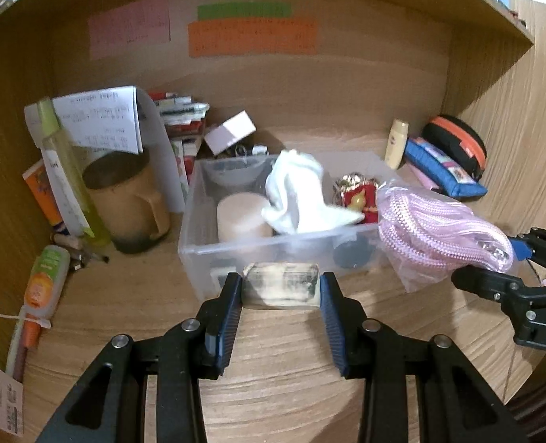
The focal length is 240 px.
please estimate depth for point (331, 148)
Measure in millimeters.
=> 452 mm or so.
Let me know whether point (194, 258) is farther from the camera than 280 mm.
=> no
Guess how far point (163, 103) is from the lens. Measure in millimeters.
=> I'd estimate 296 mm.
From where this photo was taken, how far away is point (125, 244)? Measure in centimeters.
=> It's 26.1 cm away.
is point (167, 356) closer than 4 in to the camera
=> yes
